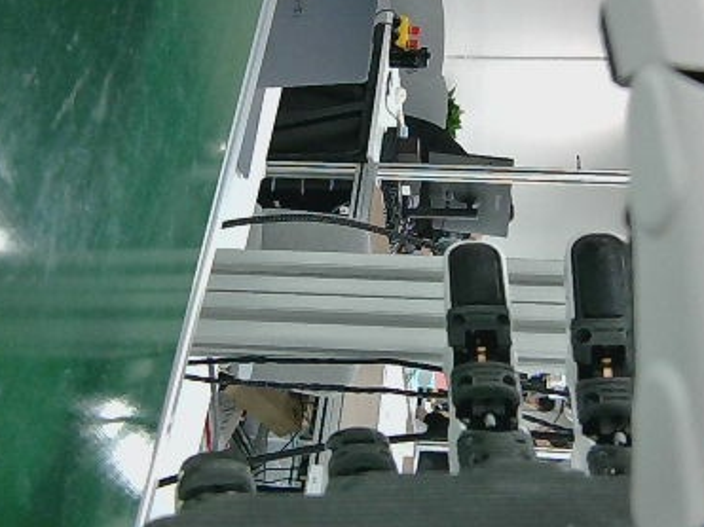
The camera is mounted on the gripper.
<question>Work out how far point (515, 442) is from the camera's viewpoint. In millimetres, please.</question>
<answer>206 mm.</answer>
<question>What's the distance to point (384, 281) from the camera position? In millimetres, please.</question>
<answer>522 mm.</answer>
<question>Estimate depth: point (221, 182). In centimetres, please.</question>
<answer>40.4 cm.</answer>
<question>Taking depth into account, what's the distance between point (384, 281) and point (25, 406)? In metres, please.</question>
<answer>0.302 m.</answer>
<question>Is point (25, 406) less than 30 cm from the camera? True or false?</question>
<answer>True.</answer>
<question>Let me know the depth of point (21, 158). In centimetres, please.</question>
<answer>23.3 cm.</answer>
